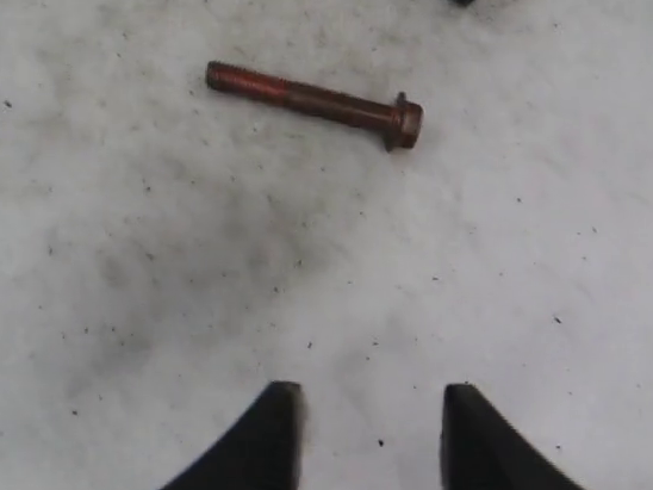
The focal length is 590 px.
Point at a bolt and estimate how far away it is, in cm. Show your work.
Position in the image: (316, 101)
Edges: (217, 91), (421, 125)
Size in the image = √((421 - 217)² + (125 - 91)²) = 207 px
True size ≈ 7.1 cm
Distance = focal length · true size / size in the image = 590 · 7.1 / 207 = 20.2 cm
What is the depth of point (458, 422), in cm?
10.5
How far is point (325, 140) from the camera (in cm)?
20.9
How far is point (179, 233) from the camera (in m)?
0.193
